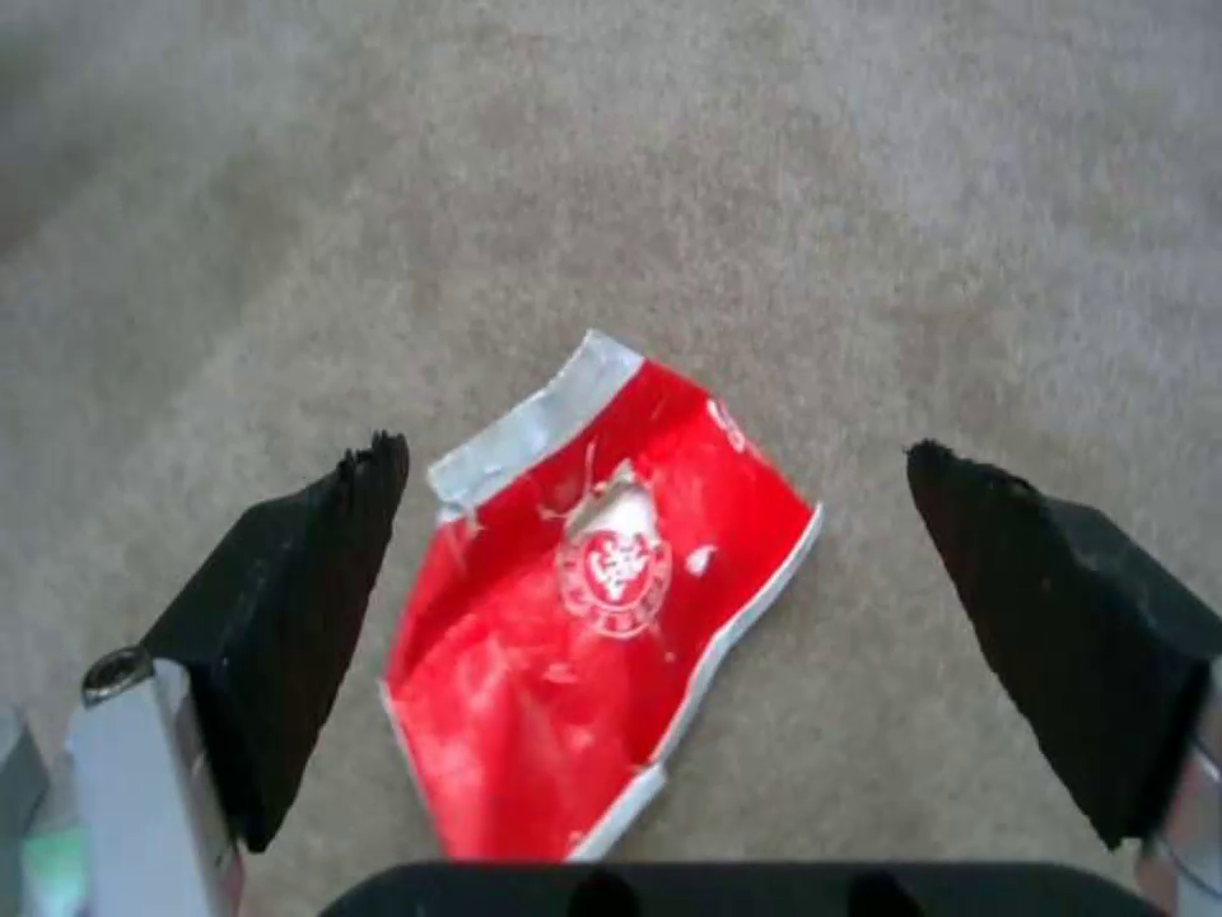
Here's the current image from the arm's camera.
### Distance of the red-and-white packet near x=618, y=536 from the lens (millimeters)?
In camera coordinates, the red-and-white packet near x=618, y=536 has a depth of 210 mm.

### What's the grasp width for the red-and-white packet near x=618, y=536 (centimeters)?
Edge to edge, the red-and-white packet near x=618, y=536 spans 9.7 cm.

